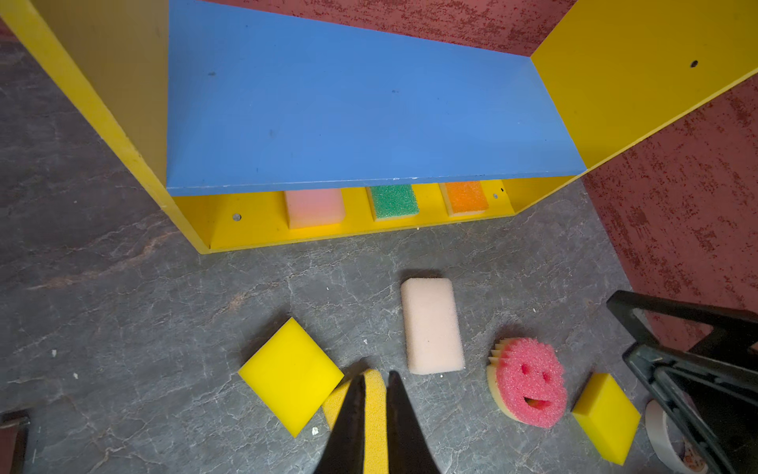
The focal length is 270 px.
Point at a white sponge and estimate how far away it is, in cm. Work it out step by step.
Position in the image: (432, 334)
Opposite edges: (405, 327), (457, 322)
Apparent span = sqrt((457 - 405)^2 + (327 - 322)^2) = 52 px
Physical span: about 7.3 cm
Distance from the camera = focal length * physical span / apparent span = 270 * 7.3 / 52 = 37.9 cm
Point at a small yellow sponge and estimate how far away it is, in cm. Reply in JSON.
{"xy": [606, 415], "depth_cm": 38.2}
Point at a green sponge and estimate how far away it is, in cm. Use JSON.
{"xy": [393, 200], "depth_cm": 39.2}
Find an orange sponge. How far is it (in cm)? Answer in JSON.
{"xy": [464, 194], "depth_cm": 44.2}
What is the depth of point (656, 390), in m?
0.164
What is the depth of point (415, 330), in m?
0.343
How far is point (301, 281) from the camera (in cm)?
34.4
